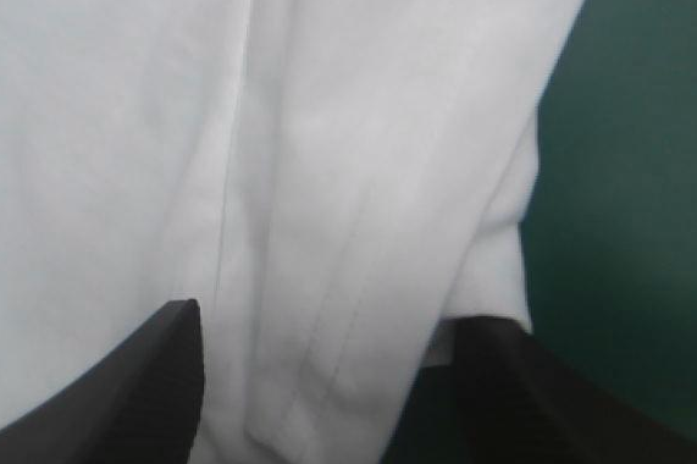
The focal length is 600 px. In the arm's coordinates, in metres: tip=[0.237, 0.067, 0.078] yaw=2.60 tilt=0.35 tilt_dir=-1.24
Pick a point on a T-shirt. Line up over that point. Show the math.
T-shirt: pixel (332, 226)
Going straight down, the gripper lands at: (325, 342)
Error right in the image ≈ 0.003 m
Error up in the image ≈ 0.026 m
Image right, in the arm's axes = (cos(yaw), sin(yaw)) = (cos(2.60), sin(2.60)) = (-0.857, 0.516)
Image up, in the arm's axes = (-sin(yaw), cos(yaw)) = (-0.516, -0.857)
Move = error right × image right + error up × image up = 0.003 × (-0.857, 0.516) + 0.026 × (-0.516, -0.857) = (-0.016, -0.021) m
Goal = tip + move = (0.237, 0.067) + (-0.016, -0.021) = (0.221, 0.046) m
Length of the move = √((-0.016)² + (-0.021)²) = 0.026 m
Lined up to begin with (within 0.02 m)? 0.026 ≥ 0.02, so no
